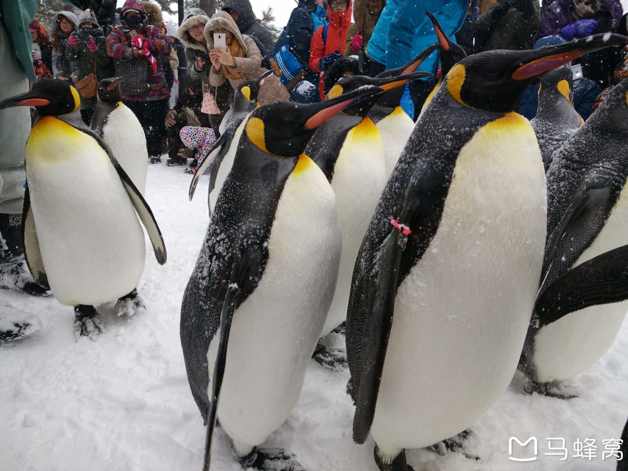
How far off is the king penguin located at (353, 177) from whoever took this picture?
From the lens, the king penguin located at (353, 177) is about 1189 millimeters away.

